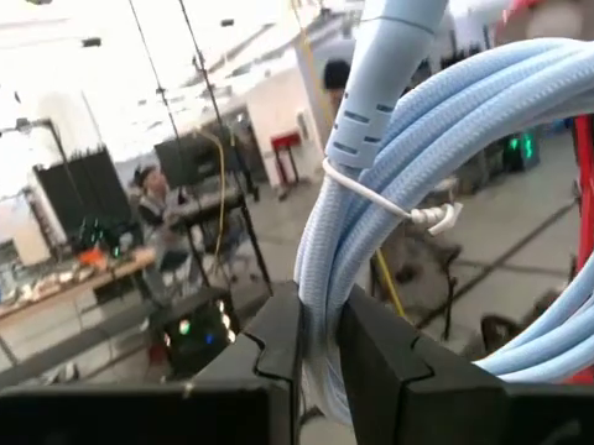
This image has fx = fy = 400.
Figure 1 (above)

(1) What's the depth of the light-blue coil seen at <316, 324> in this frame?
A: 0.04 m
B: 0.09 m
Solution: B
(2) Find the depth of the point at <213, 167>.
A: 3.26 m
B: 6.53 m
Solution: A
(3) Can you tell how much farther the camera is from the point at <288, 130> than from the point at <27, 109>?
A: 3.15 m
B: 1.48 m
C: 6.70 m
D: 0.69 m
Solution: B
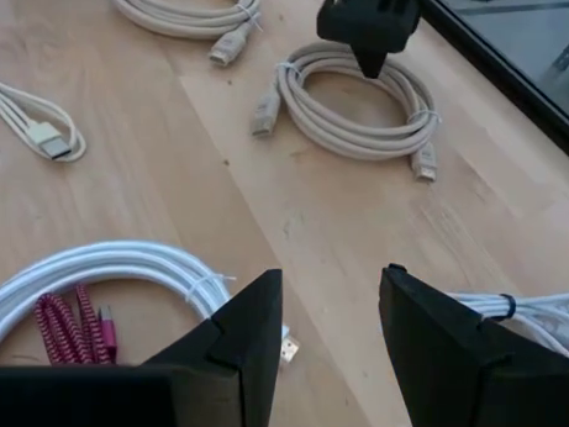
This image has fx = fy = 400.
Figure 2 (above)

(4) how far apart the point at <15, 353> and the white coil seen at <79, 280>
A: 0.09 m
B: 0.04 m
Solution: B
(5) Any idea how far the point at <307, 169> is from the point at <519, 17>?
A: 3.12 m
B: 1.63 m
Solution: A
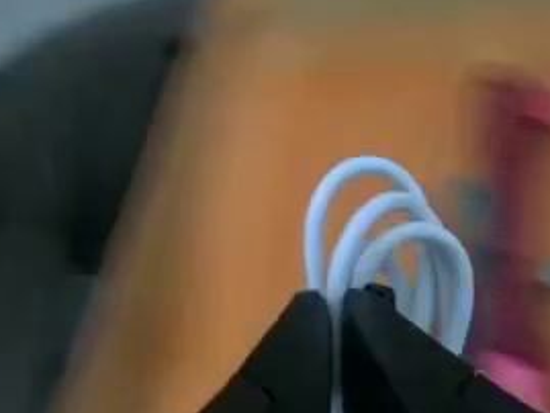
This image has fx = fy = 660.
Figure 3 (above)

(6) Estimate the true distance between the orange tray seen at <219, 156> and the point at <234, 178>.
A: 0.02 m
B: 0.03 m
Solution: A
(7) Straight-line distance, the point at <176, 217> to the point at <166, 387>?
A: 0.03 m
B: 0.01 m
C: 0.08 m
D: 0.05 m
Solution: C
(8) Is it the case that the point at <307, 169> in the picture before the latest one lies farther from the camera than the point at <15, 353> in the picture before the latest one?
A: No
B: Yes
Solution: B
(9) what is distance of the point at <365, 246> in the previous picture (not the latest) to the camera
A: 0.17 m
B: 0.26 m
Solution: B
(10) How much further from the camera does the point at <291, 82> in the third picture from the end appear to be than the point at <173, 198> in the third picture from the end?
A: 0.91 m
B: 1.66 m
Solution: B
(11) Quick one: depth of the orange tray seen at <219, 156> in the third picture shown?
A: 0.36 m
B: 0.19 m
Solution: A
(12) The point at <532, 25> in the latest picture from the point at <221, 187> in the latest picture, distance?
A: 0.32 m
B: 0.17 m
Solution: B
